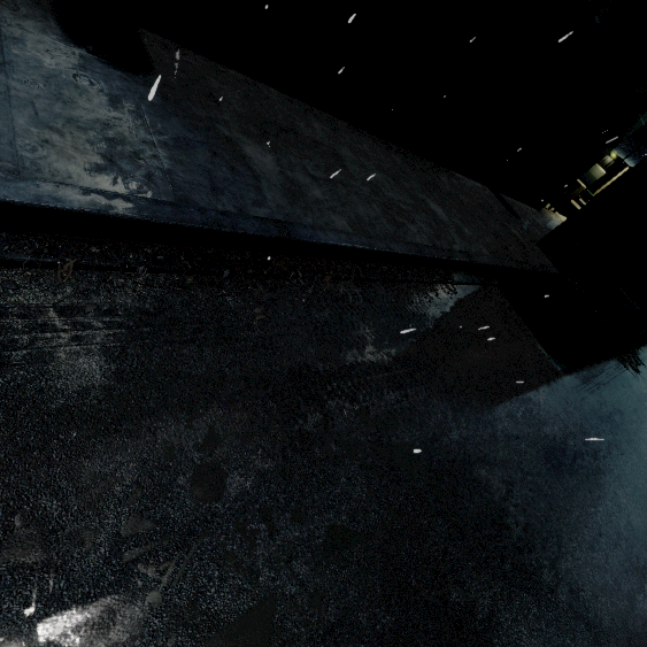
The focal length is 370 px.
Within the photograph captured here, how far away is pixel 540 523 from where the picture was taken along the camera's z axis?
4506 mm

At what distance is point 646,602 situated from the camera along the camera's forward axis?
4749 mm

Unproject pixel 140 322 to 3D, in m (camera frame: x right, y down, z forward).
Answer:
(-1.55, -0.01, 3.15)

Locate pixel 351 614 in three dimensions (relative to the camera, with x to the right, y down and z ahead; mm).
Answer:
(205, 2124, 2727)

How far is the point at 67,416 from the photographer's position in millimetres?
2476

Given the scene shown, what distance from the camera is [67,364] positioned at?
2.65 meters

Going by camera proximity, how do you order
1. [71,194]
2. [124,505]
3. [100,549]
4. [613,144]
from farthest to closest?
[613,144] → [71,194] → [124,505] → [100,549]

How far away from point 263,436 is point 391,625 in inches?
67.8

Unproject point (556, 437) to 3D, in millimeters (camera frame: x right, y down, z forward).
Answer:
(3846, 1867, 6010)

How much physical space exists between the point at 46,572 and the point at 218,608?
38.9 inches

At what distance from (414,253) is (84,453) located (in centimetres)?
549

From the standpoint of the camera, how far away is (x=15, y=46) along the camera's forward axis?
3884mm

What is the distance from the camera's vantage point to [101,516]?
7.47ft

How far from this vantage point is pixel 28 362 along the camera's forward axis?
253 centimetres

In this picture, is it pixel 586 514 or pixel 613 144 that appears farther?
pixel 613 144

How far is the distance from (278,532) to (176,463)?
0.91 m

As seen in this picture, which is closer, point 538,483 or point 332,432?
point 332,432

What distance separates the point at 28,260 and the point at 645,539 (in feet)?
28.5

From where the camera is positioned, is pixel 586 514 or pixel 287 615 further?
pixel 586 514

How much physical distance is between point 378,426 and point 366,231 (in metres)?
3.26

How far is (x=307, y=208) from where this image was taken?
17.4 feet

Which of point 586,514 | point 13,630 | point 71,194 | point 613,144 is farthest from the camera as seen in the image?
point 613,144

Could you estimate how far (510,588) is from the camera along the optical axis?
3666 mm
